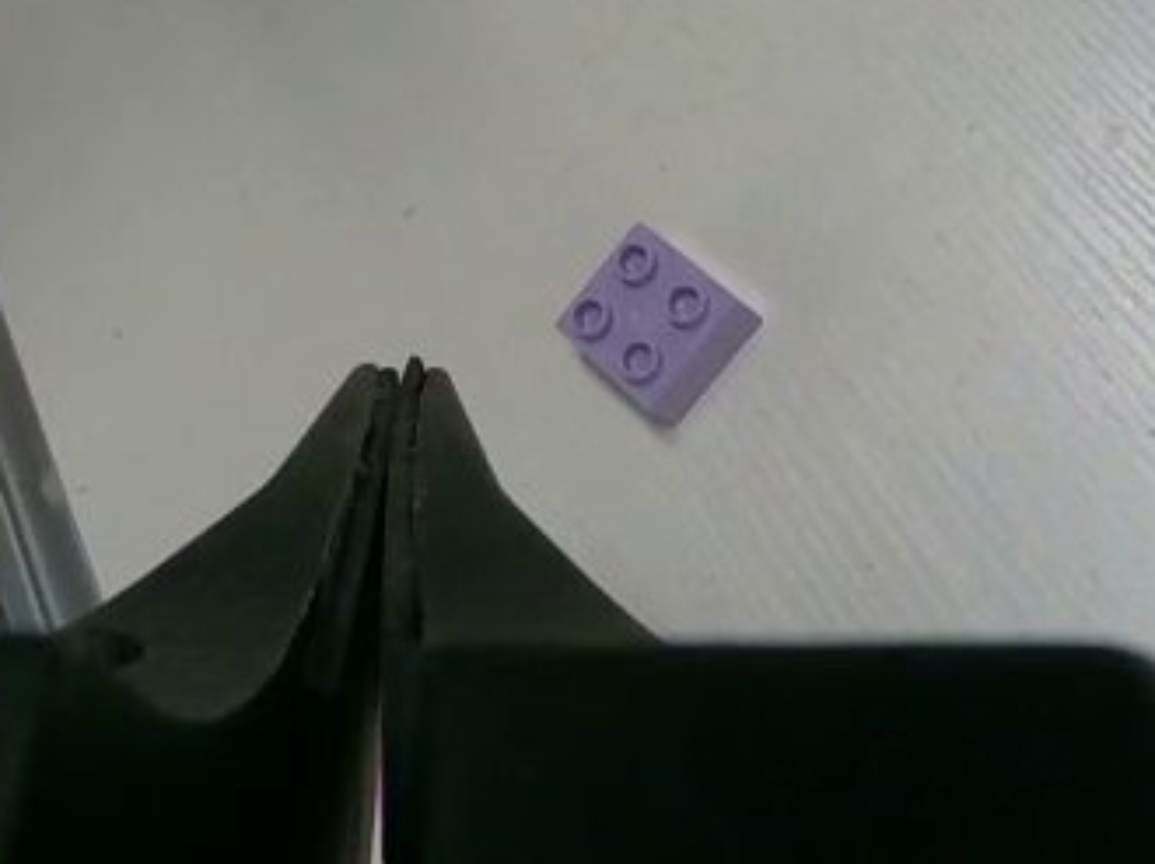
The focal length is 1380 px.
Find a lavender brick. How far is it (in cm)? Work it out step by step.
Position in the image: (659, 323)
Edges: (593, 277), (720, 377)
Size in the image = √((720 - 593)² + (377 - 277)²) = 162 px
True size ≈ 3.6 cm
Depth = focal length × true size / size in the image = 1380 × 3.6 / 162 = 30.7 cm
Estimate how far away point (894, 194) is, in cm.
30.6
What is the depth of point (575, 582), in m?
0.086
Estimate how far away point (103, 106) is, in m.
0.437
